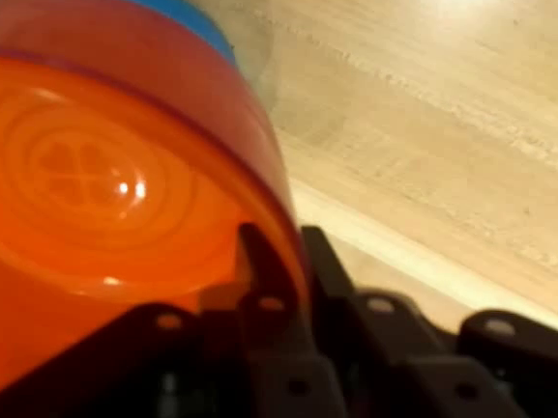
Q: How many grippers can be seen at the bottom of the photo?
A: There is one gripper.
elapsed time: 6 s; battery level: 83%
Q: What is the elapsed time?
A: 6 s
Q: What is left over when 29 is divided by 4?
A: The remainder is 1.
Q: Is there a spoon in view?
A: No, there isn't.
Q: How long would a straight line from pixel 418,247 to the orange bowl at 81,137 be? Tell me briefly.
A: Roughly 0.207 m.
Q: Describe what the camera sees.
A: A dark gripper reaches in from the bottom of the view, with its fingers on either side of a shiny rim. Something blue shows at the top edge, and the surface below looks like pale wood. The picture is a little blurry.
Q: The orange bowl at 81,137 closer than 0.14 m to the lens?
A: No
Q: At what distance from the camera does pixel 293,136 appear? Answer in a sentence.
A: That's 0.324 m.
